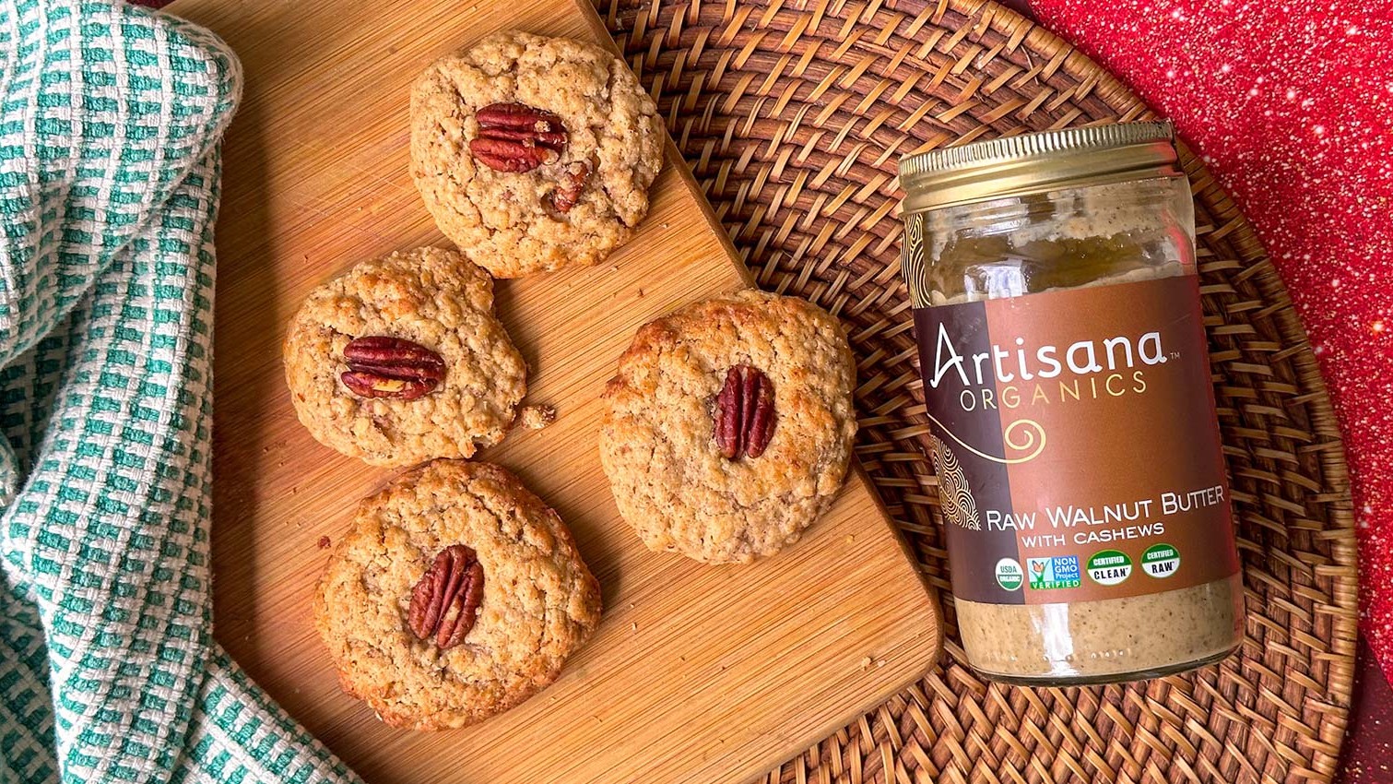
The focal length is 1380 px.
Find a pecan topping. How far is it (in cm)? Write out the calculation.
Location: (447, 598)
Edges: (427, 639), (466, 548)
Span in pixels = √((466 - 427)² + (639 - 548)²) = 99 px
True span ≈ 2.8 cm
Depth = focal length · true span / span in pixels = 1380 · 2.8 / 99 = 39.0 cm
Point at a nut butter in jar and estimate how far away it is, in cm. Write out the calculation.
Location: (1071, 407)
Edges: (1030, 136), (1114, 679)
Span in pixels = √((1114 - 1030)² + (679 - 136)²) = 549 px
True span ≈ 13.7 cm
Depth = focal length · true span / span in pixels = 1380 · 13.7 / 549 = 34.4 cm
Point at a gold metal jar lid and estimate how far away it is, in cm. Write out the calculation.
Location: (1036, 164)
Edges: (900, 182), (1174, 145)
Span in pixels = √((1174 - 900)² + (182 - 145)²) = 276 px
True span ≈ 6.8 cm
Depth = focal length · true span / span in pixels = 1380 · 6.8 / 276 = 34.0 cm
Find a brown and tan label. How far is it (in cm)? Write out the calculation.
Location: (1076, 443)
Edges: (1020, 298), (1134, 593)
Span in pixels = √((1134 - 1020)² + (593 - 298)²) = 316 px
True span ≈ 7.9 cm
Depth = focal length · true span / span in pixels = 1380 · 7.9 / 316 = 34.5 cm
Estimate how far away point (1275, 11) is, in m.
0.438
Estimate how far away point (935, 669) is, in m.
0.418
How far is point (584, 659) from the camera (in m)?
0.410
